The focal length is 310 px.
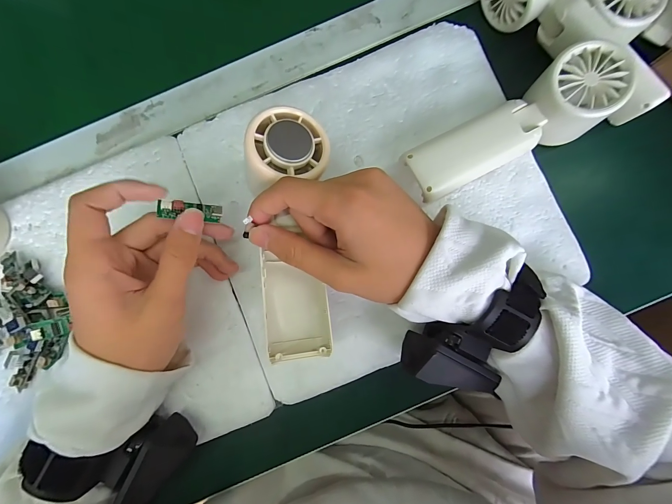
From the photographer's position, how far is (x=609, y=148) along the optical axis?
0.886 ft

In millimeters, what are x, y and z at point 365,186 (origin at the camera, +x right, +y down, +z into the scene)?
(16, -36, 169)

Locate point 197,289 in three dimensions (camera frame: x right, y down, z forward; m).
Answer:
(-0.113, 0.031, 0.250)

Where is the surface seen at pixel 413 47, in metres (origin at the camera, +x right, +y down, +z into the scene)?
(0.067, -0.177, 0.266)

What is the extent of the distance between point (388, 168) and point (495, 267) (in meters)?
0.119

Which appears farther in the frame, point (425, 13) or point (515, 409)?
point (425, 13)

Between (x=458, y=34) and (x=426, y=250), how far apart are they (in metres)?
0.207

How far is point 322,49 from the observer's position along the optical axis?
11.04 inches

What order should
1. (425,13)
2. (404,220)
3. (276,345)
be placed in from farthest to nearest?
(425,13)
(276,345)
(404,220)

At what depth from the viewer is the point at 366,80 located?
0.267m

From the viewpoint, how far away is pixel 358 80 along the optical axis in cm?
26.8

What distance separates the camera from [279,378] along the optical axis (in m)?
0.247

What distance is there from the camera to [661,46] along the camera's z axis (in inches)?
9.74

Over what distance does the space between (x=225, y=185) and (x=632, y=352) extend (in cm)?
31.8

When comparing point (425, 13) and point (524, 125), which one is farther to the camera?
point (425, 13)

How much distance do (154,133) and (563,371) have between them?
0.363m

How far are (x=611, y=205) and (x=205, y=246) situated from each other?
0.350 m

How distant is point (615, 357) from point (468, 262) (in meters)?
0.119

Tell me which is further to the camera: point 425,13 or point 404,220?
point 425,13

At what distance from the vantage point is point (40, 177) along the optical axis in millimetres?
280

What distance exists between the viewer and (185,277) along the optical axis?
195 mm

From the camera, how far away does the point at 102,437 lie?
185mm

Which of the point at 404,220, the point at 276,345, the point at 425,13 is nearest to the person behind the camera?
the point at 404,220
